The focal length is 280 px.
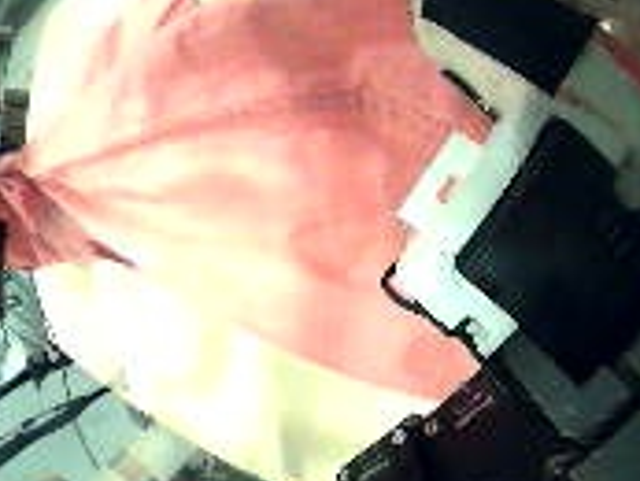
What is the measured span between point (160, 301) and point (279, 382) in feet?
0.571

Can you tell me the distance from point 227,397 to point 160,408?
0.173 m

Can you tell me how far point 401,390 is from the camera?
22.1cm

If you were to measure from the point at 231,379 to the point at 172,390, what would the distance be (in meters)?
0.132

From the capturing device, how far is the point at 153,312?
0.312 m

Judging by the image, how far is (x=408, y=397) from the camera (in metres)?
0.223

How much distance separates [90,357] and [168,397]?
23.2 cm

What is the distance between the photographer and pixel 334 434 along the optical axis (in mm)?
257

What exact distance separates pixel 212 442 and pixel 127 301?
24.4 centimetres

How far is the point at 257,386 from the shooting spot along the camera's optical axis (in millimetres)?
278

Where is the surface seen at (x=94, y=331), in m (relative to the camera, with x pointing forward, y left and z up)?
(0.382, 0.396, -0.145)

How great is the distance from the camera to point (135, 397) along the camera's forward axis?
38.1cm

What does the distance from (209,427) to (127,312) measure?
204 mm

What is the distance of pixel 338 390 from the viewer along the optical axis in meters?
0.246

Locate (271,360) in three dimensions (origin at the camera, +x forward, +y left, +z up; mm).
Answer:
(265, 49, -122)

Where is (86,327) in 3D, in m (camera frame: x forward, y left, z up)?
(0.390, 0.423, -0.142)

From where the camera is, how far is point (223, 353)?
284 millimetres

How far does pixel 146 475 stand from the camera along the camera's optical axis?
11.22 inches
